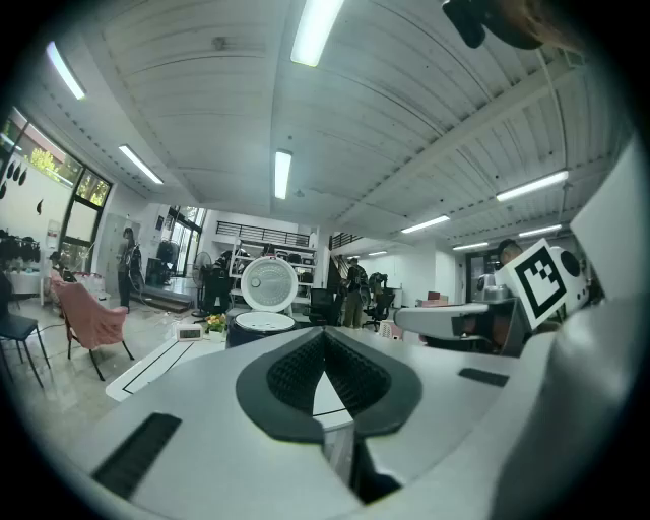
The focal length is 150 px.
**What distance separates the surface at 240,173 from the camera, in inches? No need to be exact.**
Roughly 95 in.

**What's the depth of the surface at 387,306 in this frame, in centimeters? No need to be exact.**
Roughly 355 cm.

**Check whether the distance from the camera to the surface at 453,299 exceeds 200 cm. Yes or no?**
Yes.

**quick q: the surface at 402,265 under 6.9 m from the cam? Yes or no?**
Yes.

